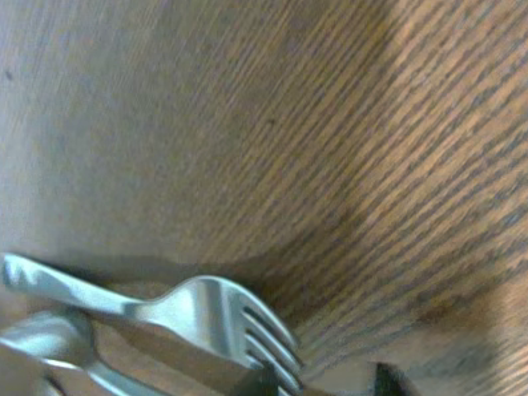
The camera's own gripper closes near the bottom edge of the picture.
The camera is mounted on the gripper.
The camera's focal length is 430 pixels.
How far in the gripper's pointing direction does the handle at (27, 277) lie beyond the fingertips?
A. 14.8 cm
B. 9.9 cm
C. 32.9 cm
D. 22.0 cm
B
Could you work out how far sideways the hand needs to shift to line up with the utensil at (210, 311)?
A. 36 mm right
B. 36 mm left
B
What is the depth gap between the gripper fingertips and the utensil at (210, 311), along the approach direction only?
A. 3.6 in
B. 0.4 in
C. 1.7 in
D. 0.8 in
C
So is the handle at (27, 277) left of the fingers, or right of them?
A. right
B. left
B
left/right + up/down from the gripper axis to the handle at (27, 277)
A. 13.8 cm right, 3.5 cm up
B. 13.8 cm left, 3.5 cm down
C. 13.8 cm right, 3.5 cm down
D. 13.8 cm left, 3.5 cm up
B
